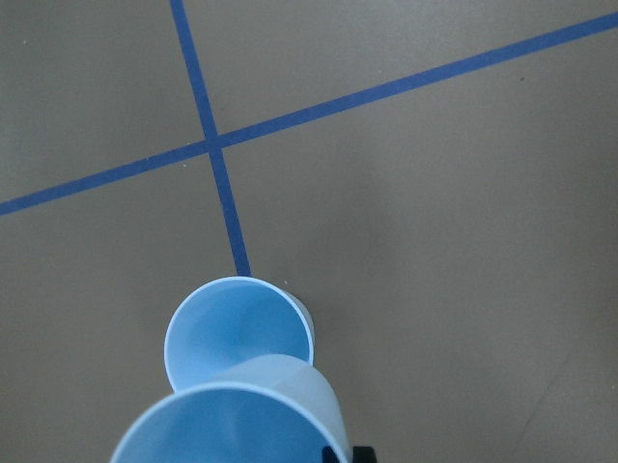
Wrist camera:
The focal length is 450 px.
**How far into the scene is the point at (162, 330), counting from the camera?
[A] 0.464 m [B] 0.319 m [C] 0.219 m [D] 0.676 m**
[B]

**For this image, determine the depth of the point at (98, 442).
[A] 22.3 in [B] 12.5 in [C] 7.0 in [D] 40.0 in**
[B]

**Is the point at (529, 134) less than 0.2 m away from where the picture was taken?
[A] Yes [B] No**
[B]

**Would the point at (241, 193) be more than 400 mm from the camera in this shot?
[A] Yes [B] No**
[B]

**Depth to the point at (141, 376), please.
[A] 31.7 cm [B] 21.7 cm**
[A]

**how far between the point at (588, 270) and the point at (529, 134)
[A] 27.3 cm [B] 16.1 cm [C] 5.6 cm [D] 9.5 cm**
[D]

